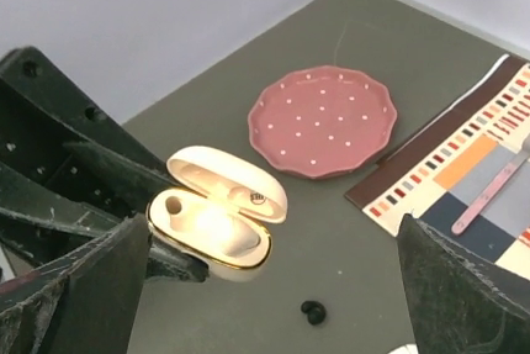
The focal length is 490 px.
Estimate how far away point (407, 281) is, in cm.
14.0
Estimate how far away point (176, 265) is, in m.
0.197
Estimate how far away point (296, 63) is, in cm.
75.5
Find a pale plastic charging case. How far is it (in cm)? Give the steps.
Location: (213, 220)
Endpoints: (168, 190), (269, 235)
Apparent span = sqrt((269 - 168)^2 + (235 - 190)^2) = 111 px
True span ≈ 4.6 cm
Distance = focal length * true span / apparent span = 490 * 4.6 / 111 = 20.3 cm
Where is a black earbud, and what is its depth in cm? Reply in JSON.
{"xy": [314, 310], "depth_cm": 49.2}
